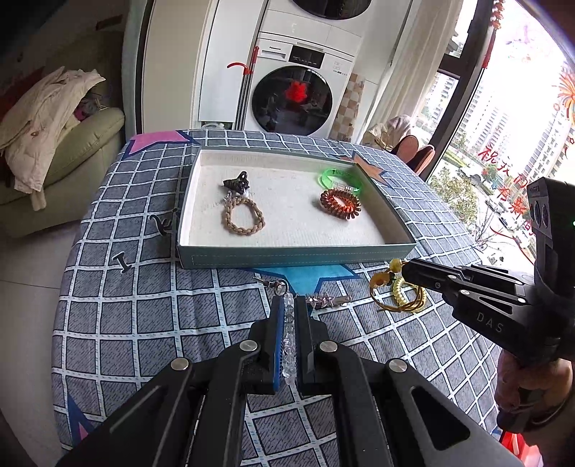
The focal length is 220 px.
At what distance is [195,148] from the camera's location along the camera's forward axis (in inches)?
14.65

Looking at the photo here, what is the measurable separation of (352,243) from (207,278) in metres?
0.186

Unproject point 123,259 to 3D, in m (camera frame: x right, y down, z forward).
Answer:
(-0.183, 0.015, 0.194)

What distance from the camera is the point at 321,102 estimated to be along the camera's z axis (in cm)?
116.5

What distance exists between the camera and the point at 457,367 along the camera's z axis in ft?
0.622

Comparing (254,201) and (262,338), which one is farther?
(254,201)

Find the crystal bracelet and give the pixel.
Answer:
(289,341)

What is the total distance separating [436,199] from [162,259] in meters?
0.624

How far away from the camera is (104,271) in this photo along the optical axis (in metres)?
0.177

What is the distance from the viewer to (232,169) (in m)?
0.338

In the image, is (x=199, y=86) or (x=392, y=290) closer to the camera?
(x=392, y=290)

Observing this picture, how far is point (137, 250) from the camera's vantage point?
0.673ft

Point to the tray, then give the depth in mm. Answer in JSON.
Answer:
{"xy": [295, 254], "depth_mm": 222}

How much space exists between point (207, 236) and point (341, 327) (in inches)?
6.82

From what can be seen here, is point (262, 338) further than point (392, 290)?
No

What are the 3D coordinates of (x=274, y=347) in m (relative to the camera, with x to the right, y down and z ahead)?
(-0.006, 0.037, 0.074)

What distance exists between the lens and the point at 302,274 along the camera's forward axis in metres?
0.237

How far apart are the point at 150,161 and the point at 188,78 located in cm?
71.8

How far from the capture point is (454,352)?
0.672 feet
